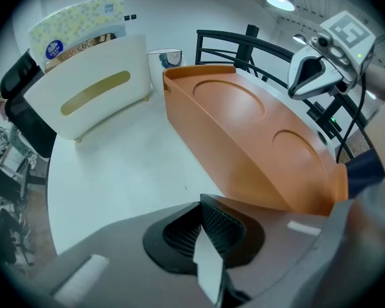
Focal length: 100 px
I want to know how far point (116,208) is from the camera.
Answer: Approximately 0.136 meters.
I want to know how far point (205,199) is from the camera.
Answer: Approximately 0.095 meters.
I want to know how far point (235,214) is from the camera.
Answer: Approximately 0.065 meters.
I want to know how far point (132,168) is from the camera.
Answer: Approximately 0.167 meters.
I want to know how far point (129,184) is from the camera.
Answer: Approximately 0.155 meters.
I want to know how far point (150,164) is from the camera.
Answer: Approximately 0.173 meters.
